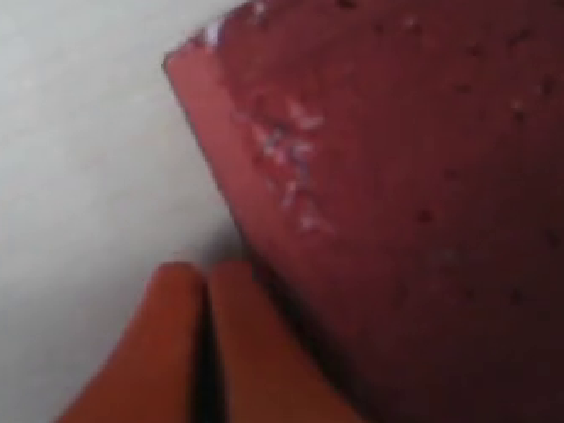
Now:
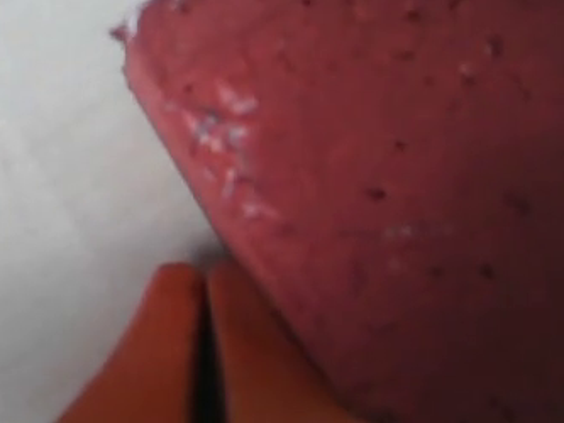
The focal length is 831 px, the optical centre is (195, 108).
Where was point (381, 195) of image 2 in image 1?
moved
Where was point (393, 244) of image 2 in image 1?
moved
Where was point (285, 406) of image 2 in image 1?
on the gripper
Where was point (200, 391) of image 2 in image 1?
on the gripper
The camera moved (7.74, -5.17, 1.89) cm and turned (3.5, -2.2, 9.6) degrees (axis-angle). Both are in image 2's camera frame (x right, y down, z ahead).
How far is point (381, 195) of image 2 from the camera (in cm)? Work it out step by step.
Same point in image 1: it moved, so can't triangulate
Estimated depth ≈ 9.0 cm
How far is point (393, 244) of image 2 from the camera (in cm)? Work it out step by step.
Same point in image 1: it moved, so can't triangulate
Estimated depth ≈ 9.0 cm
